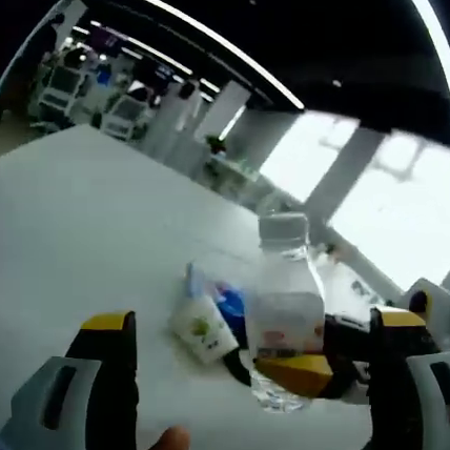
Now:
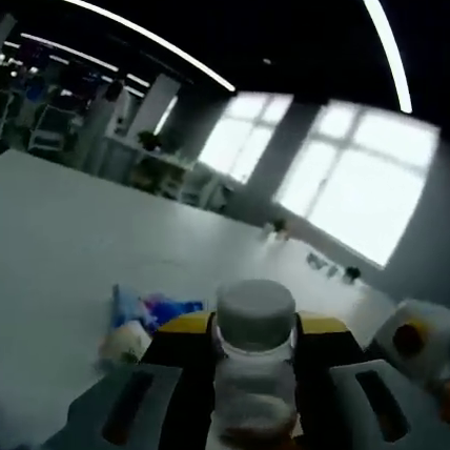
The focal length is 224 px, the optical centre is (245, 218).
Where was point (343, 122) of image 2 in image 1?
[404, 154]
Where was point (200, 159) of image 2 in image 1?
[262, 171]
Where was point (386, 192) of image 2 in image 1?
[437, 230]
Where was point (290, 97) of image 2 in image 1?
[356, 122]
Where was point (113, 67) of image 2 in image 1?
[184, 68]
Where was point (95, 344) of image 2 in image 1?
[160, 311]
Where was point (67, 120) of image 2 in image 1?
[139, 111]
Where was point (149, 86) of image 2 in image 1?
[219, 92]
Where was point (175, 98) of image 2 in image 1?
[243, 107]
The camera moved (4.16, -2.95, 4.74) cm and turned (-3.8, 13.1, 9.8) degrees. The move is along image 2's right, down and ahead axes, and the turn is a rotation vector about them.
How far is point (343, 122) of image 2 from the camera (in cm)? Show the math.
In image 1: (404, 154)
Lens distortion: too large to triangulate
Depth: about 257.4 cm
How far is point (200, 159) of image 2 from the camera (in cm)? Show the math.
In image 1: (262, 171)
Lens distortion: small
Corrected for the turn = (262, 171) rotated by (3.8, -13.1, -9.8) degrees = (201, 157)
Parallax in y = 157 - 159 = -2 px, too small to triangulate
Depth: about 445.1 cm
